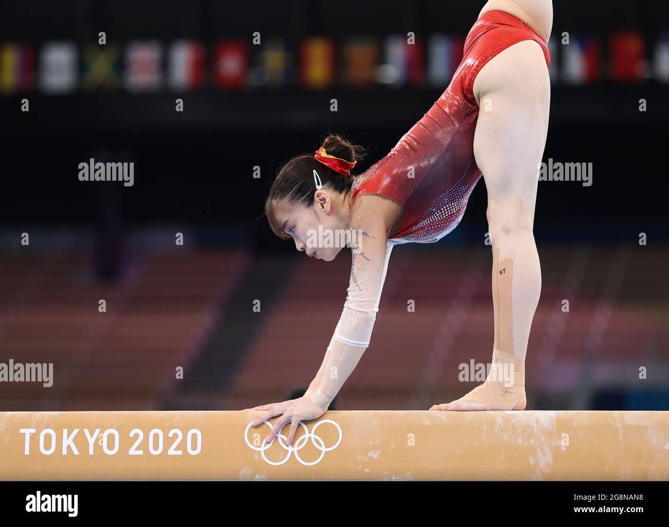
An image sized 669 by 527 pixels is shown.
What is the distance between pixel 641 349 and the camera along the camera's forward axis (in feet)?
55.8

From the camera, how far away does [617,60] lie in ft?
54.8

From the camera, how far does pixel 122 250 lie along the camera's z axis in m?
21.7

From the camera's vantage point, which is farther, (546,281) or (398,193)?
(546,281)

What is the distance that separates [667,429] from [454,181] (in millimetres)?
1194

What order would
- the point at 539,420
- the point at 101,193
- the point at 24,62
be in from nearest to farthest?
the point at 539,420, the point at 24,62, the point at 101,193

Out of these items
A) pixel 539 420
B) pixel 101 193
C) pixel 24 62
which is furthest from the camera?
pixel 101 193

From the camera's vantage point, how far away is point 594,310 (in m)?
19.0

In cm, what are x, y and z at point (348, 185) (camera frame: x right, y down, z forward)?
(5, -27, 543)

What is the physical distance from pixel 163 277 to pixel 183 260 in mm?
883

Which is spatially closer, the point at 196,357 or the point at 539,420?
the point at 539,420

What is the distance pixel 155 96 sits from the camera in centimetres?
1762

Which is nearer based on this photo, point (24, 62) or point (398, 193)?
point (398, 193)

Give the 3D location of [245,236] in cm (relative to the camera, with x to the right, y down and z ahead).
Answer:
(-127, -39, 2269)

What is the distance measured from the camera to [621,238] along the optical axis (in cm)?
2111

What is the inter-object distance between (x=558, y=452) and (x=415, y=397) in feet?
37.5

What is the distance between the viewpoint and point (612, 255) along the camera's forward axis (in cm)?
2094

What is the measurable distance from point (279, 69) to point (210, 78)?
2.83ft

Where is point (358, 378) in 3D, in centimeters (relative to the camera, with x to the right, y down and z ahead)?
(26, 121, 1666)

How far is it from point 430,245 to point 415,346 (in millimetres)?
5088

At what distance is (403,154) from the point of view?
520 centimetres

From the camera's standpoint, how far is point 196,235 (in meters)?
23.3

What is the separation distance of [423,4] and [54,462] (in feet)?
47.0
